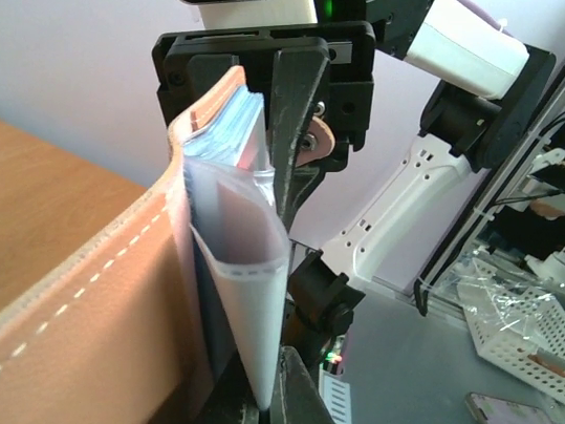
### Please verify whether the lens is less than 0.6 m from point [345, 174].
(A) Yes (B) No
B

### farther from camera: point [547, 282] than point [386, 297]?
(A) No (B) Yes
B

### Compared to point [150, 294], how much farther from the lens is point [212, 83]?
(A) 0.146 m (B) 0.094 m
B

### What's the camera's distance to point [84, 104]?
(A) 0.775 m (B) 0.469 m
A

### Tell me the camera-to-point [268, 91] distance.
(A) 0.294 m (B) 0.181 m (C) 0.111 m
B

